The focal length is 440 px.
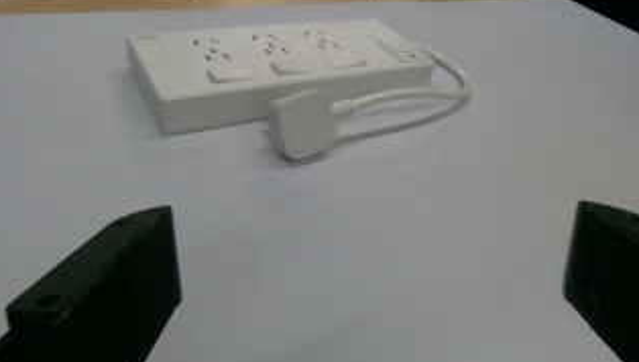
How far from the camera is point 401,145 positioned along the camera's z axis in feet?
0.984

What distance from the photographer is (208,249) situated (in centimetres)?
20.9

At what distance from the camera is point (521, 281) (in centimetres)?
22.2

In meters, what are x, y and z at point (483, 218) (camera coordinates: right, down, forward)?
(0.096, 0.022, 0.256)

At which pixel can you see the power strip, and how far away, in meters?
[275, 70], 0.297 meters

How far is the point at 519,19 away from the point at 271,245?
491 mm

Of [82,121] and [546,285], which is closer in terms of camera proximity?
[546,285]

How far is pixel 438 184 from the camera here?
27.4cm

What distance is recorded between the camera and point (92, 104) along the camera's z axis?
0.931 feet

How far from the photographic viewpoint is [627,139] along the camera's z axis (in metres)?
0.359

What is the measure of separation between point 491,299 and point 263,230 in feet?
0.383

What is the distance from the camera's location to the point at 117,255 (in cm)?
7.5

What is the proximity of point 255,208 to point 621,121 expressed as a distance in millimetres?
338

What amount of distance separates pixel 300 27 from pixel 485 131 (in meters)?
0.167

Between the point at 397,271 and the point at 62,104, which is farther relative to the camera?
the point at 62,104

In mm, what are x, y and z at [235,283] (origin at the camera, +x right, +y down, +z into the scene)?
(-38, 46, 197)

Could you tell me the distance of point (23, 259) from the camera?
0.190 m

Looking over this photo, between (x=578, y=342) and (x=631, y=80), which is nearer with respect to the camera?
(x=578, y=342)
